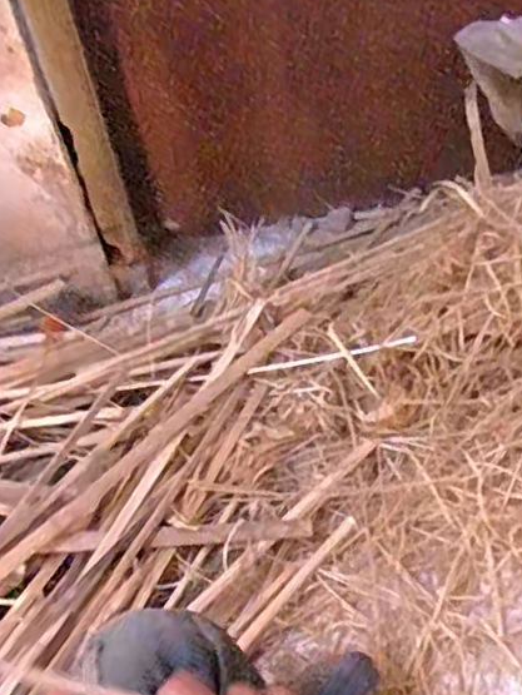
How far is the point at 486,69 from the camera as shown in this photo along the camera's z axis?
1.054 metres

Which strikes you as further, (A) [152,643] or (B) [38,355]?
(B) [38,355]

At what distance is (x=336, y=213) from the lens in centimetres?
118.2

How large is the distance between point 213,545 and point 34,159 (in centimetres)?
53.0

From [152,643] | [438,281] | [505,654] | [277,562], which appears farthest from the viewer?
[438,281]

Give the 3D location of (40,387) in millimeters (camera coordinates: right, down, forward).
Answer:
(-262, 52, 902)

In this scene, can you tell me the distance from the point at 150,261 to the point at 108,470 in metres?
0.459

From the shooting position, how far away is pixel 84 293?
109.4 centimetres

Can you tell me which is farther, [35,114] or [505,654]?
[35,114]

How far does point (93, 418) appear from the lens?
844 mm

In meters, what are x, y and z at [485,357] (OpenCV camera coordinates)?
(0.254, 0.014, 0.835)

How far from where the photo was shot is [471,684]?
0.649 metres

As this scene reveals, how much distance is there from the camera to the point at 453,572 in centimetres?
71.9

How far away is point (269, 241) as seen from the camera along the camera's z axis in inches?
46.75

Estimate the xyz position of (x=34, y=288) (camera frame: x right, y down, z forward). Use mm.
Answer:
(-301, -73, 1027)

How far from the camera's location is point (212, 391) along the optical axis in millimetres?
855

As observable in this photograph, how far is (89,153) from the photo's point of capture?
102.8 centimetres

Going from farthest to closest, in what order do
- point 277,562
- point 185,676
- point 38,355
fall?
1. point 38,355
2. point 277,562
3. point 185,676

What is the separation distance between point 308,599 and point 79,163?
615 millimetres

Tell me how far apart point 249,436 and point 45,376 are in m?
0.283

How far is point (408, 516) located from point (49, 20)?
681mm

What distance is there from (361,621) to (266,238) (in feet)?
2.150

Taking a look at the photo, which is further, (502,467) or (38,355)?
(38,355)
